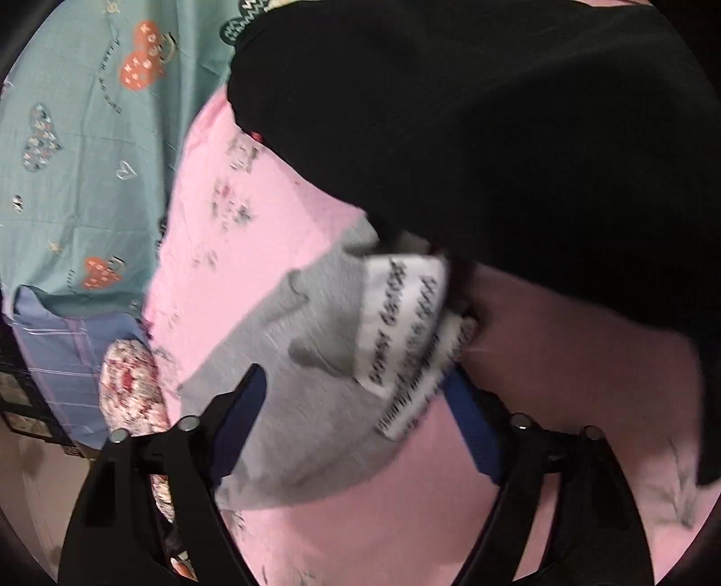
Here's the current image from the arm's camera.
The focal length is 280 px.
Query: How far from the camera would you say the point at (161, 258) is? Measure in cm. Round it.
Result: 60 cm.
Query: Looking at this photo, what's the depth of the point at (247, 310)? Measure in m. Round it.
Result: 0.27 m.
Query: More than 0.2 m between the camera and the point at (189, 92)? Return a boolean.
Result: True
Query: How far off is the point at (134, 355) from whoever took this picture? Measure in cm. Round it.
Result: 64 cm.
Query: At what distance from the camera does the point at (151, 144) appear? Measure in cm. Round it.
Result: 42 cm.
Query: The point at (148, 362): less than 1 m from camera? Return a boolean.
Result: True
